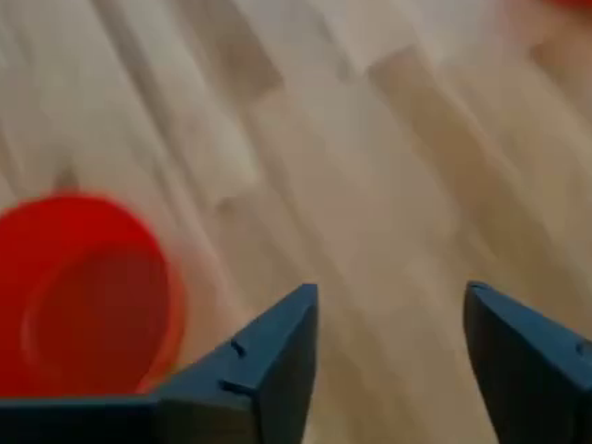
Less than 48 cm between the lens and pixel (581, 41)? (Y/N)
Y
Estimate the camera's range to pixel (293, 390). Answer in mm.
78 mm or so.
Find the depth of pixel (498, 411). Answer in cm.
Pixel (498, 411) sits about 8.1 cm away.
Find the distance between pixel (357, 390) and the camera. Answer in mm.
The depth is 226 mm.
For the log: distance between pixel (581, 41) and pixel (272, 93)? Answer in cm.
I get 19.4 cm.
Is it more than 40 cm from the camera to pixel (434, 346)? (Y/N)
N
